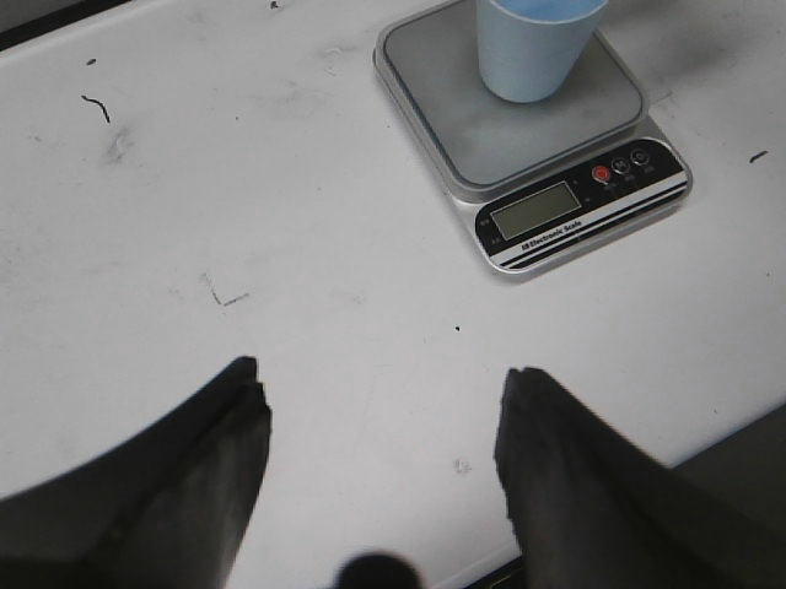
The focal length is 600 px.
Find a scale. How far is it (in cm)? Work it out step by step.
Pixel: (549, 178)
Edges: (438, 170), (624, 66)
Size in pixels = sqrt((624 - 438)^2 + (170 - 66)^2) = 213 px
Physical size: about 14.4 cm
Distance = focal length * physical size / size in pixels = 600 * 14.4 / 213 = 40.6 cm
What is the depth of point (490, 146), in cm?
38.3
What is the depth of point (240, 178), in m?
0.422
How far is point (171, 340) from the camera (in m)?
0.377
